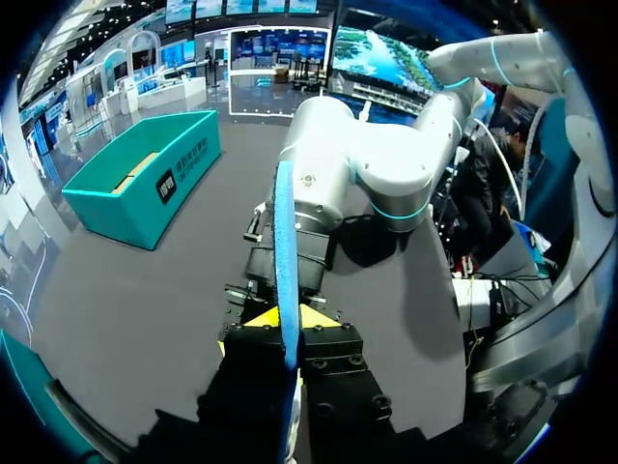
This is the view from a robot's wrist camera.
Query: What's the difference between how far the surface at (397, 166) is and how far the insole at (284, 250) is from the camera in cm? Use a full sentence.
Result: The depth of the surface at (397, 166) minus the depth of the insole at (284, 250) comes out to 11.4 cm.
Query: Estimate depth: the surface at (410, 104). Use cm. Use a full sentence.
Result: The surface at (410, 104) has a depth from the camera of 160.3 cm.
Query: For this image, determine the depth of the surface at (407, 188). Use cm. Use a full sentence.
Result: The distance between the lens and the surface at (407, 188) is 20.3 cm.
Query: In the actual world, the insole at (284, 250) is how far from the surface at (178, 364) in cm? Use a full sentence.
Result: The surface at (178, 364) lies at a distance from the insole at (284, 250) of about 27.4 cm.
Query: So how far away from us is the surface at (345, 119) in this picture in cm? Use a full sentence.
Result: The surface at (345, 119) appears at a camera distance of 24.3 cm.
